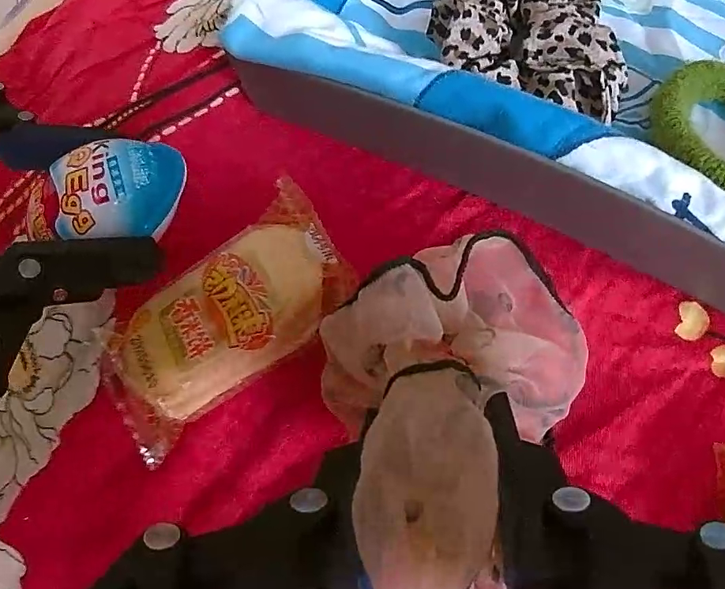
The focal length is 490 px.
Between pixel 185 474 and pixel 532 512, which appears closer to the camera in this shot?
pixel 532 512

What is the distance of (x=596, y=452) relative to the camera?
0.417 ft

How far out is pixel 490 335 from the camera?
3.98 inches

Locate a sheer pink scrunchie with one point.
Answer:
[447,362]

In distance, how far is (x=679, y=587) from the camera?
54 mm

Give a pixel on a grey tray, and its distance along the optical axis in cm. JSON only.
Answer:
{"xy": [573, 196], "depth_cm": 13.7}

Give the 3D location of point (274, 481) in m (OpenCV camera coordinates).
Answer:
(-0.030, 0.059, 0.146)

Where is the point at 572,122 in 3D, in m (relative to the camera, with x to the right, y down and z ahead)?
(0.060, -0.051, 0.126)

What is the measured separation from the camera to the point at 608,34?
153 mm

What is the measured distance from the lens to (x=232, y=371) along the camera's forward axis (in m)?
0.150

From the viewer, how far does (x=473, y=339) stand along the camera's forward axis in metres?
0.100

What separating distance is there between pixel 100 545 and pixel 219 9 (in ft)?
0.896

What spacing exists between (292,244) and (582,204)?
92 millimetres

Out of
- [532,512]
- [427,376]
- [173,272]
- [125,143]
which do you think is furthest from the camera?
[173,272]

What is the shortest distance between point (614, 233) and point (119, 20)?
30.8 cm

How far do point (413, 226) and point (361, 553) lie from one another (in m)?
0.118

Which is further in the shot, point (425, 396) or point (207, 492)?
point (207, 492)

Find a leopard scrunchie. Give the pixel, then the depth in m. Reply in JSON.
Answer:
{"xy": [526, 35], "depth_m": 0.168}

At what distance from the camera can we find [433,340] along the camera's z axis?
0.100 m

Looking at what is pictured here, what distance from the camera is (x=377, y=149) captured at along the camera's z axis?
18.3cm
